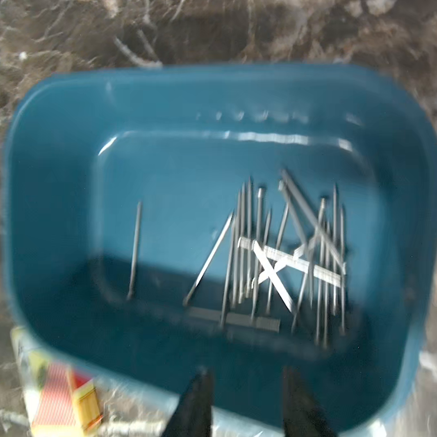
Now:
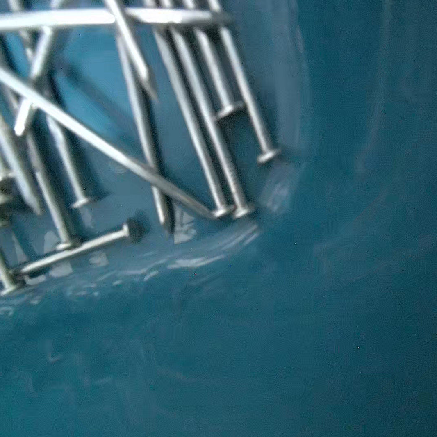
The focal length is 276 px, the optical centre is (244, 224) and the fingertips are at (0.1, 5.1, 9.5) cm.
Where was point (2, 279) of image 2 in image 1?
[220, 322]
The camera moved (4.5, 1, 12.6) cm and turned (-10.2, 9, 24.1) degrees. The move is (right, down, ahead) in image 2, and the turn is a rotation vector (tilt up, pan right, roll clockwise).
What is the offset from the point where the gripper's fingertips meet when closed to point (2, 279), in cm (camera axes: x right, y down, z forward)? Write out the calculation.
In image 1: (220, 322)
Lens distortion: small
With the camera's turn undone = (220, 322) rotated by (10.2, -9, -24.1) degrees = (210, 282)
Disparity in x = 210 − 2 = 208 px
Pixels from centre = 210 − 244 = -34 px
Depth = (focal length × move right − pixels from centre × move ahead) / disparity = (276 × 4.5 − (-34) × 12.6) / 208 = (1242 − (-428.4)) / 208 = 1670.4 / 208 = 8.0 cm
Right of the camera = (x − centre x) × depth / focal length = (2 − 244) × 8.0 / 276 = -7.0 cm
Down from the camera = (y − centre y) × depth / focal length = (279 − 224) × 8.0 / 276 = 1.6 cm
Offset = (right, down, depth) − fingertips = (-7.0, 1.6, 8.0) − (0.1, 5.1, 9.5) = (-7.1, -3.5, -1.5) cm
Is that point where the fingertips would close? no
